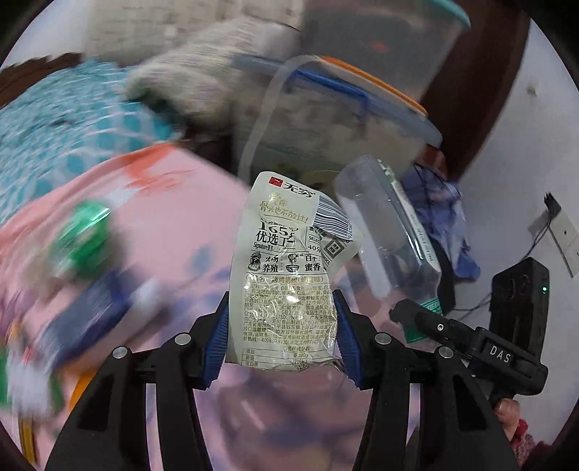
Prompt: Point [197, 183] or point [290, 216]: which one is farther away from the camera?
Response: Point [197, 183] lies farther out.

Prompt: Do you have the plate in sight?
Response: Nope

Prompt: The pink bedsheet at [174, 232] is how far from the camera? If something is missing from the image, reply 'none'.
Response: That's 9.9 inches.

